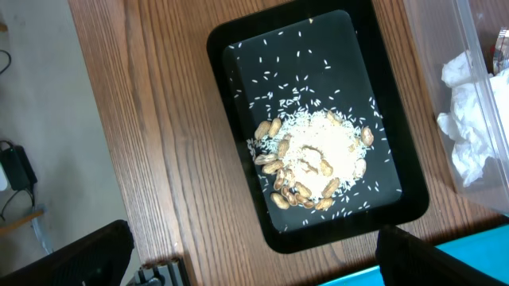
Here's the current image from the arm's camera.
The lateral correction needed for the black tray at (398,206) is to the right.
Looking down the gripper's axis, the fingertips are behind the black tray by 17.7 cm.
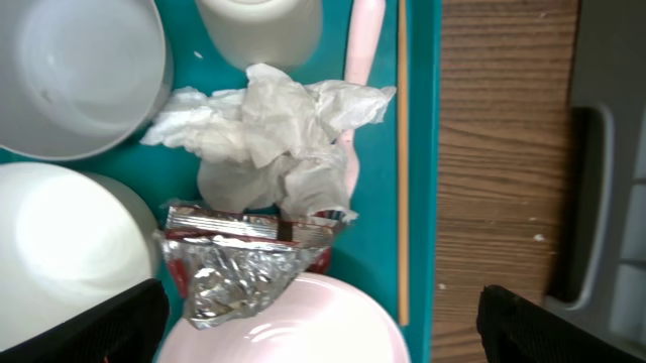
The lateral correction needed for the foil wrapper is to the left.
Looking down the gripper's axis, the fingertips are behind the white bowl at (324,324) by 10.6 cm.
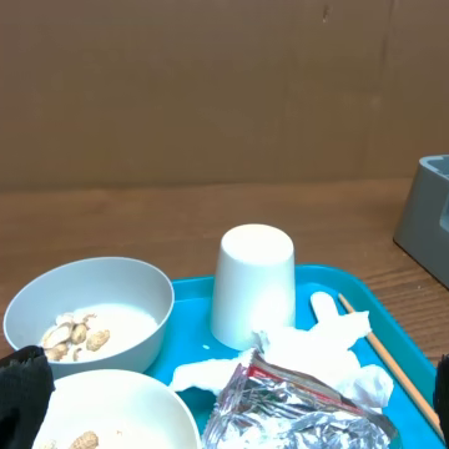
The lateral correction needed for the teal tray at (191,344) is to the left.
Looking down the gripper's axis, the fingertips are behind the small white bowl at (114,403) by 10.4 cm.
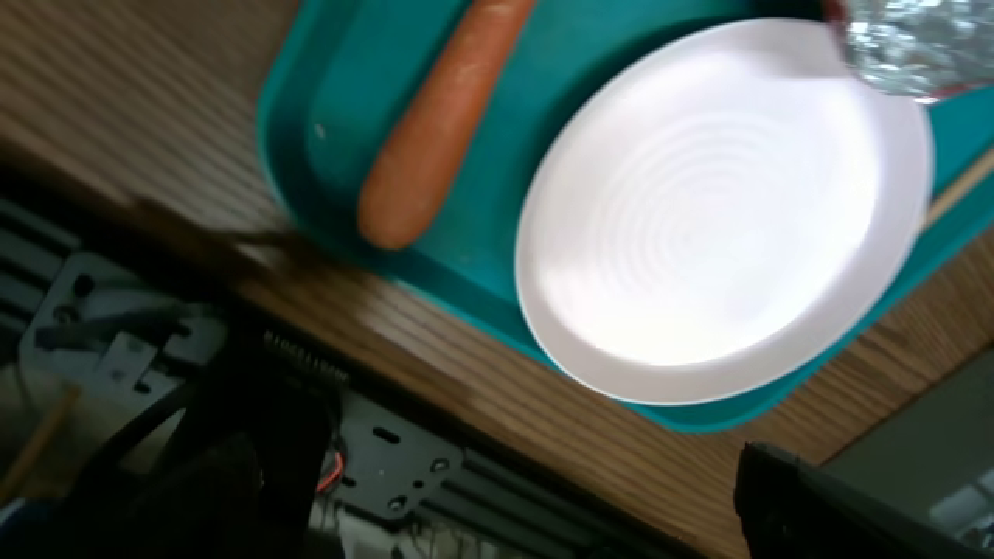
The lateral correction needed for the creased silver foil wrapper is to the right.
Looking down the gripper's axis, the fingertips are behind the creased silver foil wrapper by 11.4 cm.
